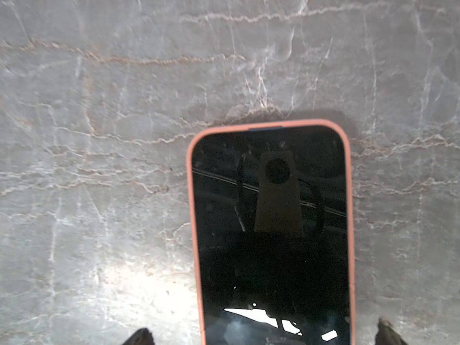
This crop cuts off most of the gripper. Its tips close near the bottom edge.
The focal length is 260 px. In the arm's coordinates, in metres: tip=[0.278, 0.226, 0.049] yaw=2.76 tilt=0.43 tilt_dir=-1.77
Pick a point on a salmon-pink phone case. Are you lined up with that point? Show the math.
Salmon-pink phone case: at (274, 274)
Where the gripper would land: (265, 299)
Offset right in the picture: about 0.005 m
Offset up in the picture: about 0.013 m
Picture right, in the arm's axes = (cos(yaw), sin(yaw)) = (cos(2.76), sin(2.76)) = (-0.928, 0.372)
Picture up, in the arm's axes = (-sin(yaw), cos(yaw)) = (-0.372, -0.928)
Move = offset right * picture right + offset up * picture up = 0.005 * (-0.928, 0.372) + 0.013 * (-0.372, -0.928) = (-0.009, -0.010) m
Target = tip + move = (0.278, 0.226) + (-0.009, -0.010) = (0.269, 0.216) m
Distance to move = sqrt((-0.009)^2 + (-0.010)^2) = 0.013 m
Lined up (within 0.02 m)? 0.013 < 0.02, so yes
